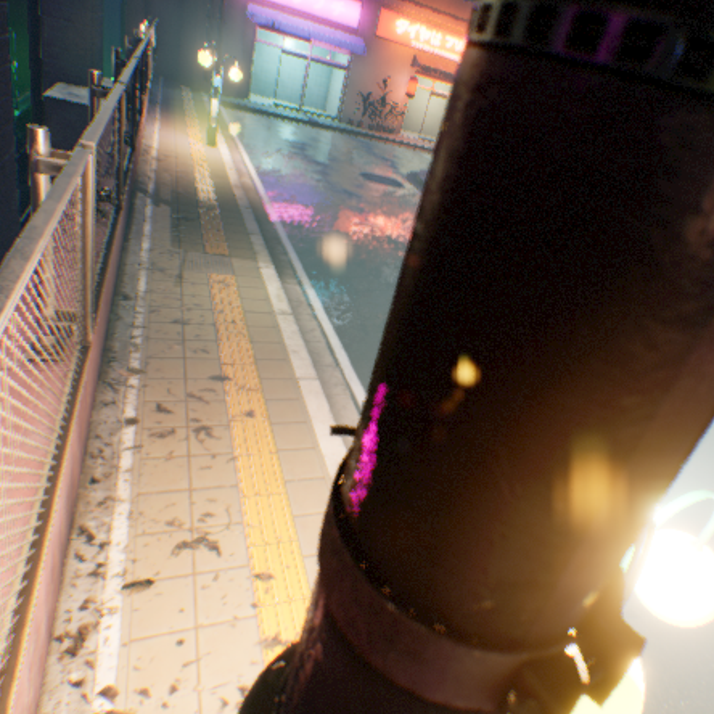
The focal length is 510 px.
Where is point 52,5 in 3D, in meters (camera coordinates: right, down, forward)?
(-9.17, -10.74, 15.95)

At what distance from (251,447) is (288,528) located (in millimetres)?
850

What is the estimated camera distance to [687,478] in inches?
223

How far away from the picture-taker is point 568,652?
12.6 inches

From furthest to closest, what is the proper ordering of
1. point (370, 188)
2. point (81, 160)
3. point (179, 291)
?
point (370, 188)
point (179, 291)
point (81, 160)

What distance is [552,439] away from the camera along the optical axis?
237mm

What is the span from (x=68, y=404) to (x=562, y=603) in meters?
2.84

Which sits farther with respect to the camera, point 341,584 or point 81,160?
point 81,160

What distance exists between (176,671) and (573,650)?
10.4 ft

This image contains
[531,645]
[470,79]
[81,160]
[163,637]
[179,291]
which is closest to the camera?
[470,79]

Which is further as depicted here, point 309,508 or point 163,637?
point 309,508

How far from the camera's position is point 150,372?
16.4 feet

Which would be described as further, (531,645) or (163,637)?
(163,637)

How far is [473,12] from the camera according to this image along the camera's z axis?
0.23 meters

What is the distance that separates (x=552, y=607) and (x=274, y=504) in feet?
12.6

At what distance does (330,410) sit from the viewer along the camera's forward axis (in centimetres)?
505

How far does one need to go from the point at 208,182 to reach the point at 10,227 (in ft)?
11.6

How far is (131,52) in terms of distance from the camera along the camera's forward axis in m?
8.57

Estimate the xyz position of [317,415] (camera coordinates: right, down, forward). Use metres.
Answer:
(-0.34, 0.53, 4.95)

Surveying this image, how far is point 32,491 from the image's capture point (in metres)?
2.46

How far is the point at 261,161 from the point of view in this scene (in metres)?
14.3

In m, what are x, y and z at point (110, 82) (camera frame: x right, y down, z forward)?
(-9.04, -10.24, 19.43)

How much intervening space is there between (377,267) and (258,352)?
13.7ft
